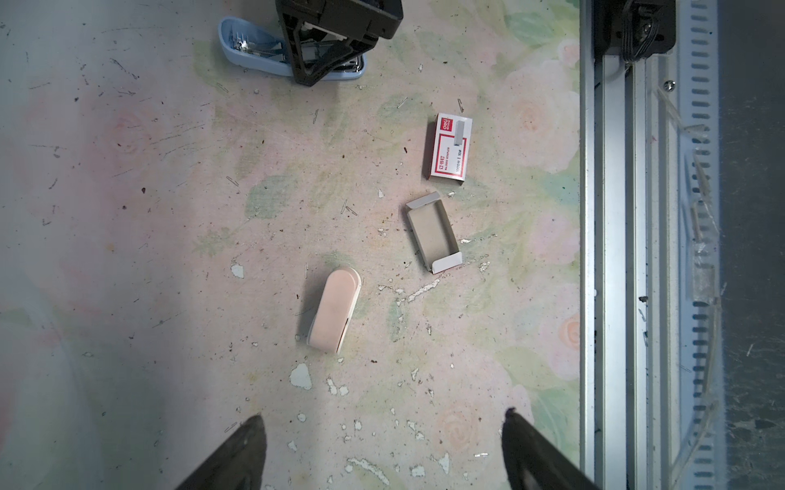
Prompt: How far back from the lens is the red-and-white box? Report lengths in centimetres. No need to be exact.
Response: About 24 centimeters.

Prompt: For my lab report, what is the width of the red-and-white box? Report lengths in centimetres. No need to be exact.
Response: About 3 centimeters.

